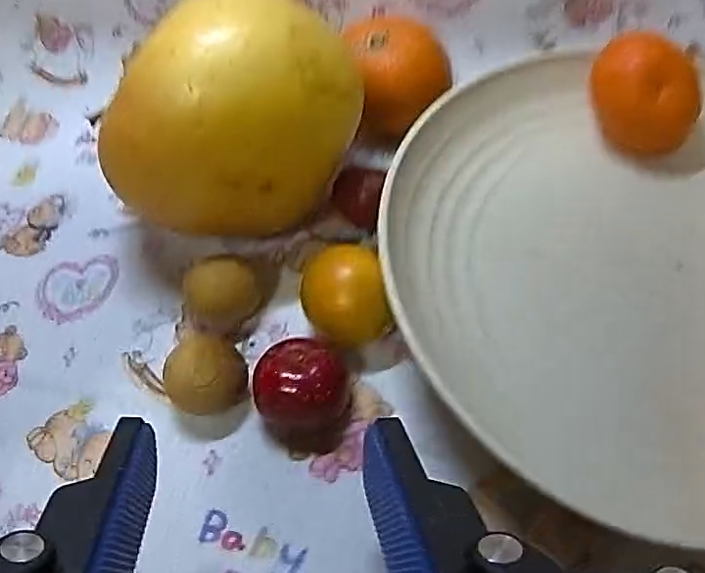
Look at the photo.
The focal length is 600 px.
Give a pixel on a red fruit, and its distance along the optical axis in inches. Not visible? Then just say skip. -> [303, 389], 6.1 inches
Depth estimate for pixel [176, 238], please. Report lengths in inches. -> 8.7 inches
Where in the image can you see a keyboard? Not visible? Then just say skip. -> skip
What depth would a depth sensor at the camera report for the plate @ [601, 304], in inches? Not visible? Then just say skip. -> 6.9 inches
